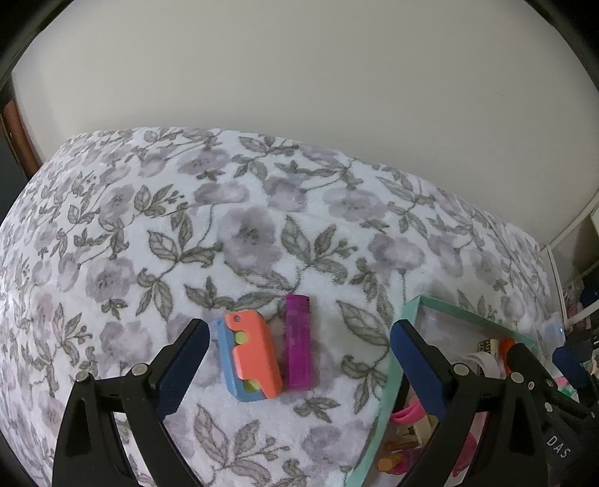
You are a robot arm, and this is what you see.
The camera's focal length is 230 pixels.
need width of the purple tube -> 2.0 centimetres
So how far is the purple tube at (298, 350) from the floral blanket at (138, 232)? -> 21.6 centimetres
